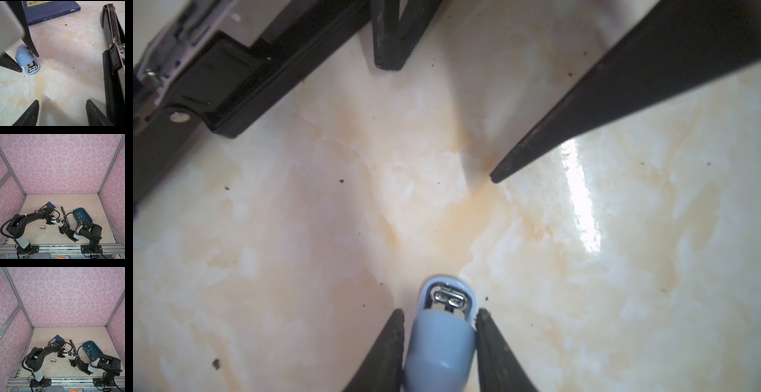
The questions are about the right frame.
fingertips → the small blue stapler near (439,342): 0.02 m
